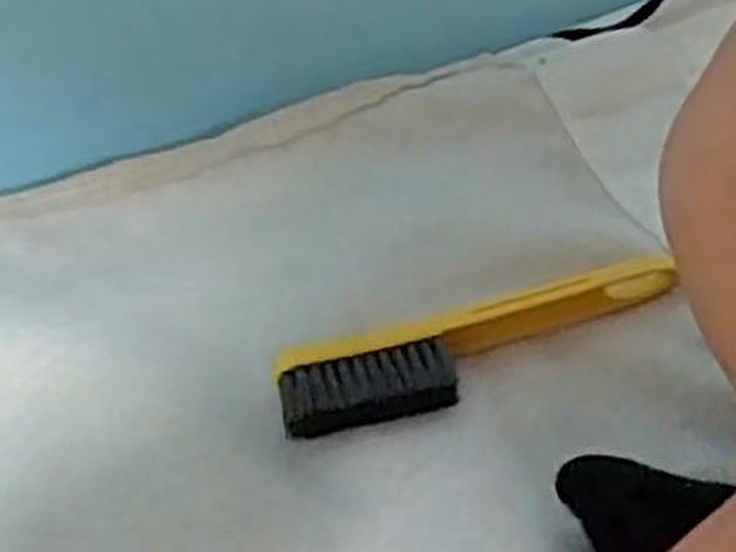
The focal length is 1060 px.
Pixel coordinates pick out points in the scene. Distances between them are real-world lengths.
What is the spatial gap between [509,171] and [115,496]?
0.22m

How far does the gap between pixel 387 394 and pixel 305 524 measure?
56 mm

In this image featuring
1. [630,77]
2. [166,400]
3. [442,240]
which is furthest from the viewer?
[630,77]

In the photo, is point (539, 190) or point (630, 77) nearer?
point (539, 190)

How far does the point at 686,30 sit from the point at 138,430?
358 mm

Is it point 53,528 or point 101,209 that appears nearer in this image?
point 53,528

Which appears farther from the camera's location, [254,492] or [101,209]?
[101,209]

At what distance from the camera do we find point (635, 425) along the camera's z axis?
0.40 metres

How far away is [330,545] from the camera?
365 millimetres

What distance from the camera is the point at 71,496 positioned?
380 millimetres

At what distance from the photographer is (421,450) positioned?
0.39 meters

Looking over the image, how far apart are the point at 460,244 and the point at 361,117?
84mm

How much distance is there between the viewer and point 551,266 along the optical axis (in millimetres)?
449

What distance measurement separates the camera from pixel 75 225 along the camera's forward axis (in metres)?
0.47

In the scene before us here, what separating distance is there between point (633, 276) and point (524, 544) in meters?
0.12

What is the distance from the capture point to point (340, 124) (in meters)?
0.50

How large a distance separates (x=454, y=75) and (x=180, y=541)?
0.855 feet

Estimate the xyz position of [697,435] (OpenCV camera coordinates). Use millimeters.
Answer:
(122, 59, 399)

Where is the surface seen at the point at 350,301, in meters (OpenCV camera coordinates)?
(-0.007, 0.011, 0.443)

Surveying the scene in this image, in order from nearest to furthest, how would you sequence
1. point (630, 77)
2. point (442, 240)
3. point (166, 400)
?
point (166, 400)
point (442, 240)
point (630, 77)

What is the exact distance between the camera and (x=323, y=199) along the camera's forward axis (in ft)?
1.55

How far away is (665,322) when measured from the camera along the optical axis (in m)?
0.43

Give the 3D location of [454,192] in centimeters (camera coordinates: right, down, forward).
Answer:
(3.8, -3.7, 47.3)
